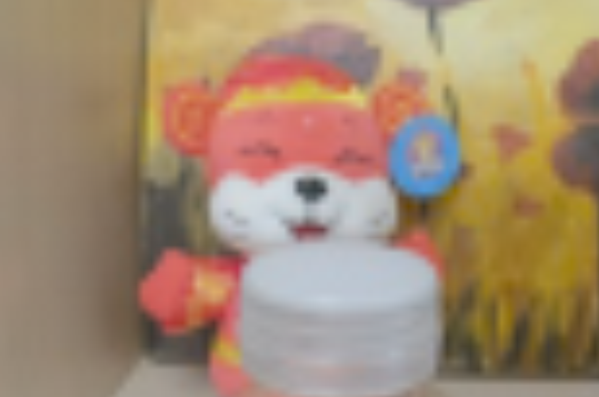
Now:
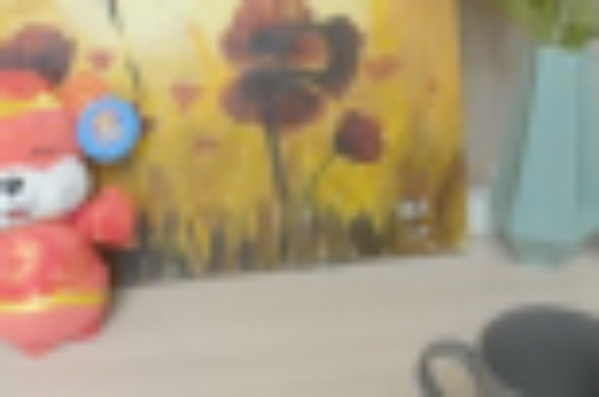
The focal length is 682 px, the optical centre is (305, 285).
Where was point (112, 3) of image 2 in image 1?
[432, 16]
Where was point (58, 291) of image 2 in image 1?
hidden
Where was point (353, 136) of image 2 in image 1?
out of view
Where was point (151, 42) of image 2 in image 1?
[475, 72]
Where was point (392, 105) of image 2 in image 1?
out of view
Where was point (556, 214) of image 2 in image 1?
out of view
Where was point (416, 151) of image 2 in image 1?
out of view
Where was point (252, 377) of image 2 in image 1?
out of view
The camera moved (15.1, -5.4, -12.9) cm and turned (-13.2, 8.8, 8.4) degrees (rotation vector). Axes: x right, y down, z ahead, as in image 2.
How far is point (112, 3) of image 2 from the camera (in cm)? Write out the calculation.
Same point in image 1: (432, 16)
Lens distortion: too large to triangulate
Depth ~ 52.6 cm
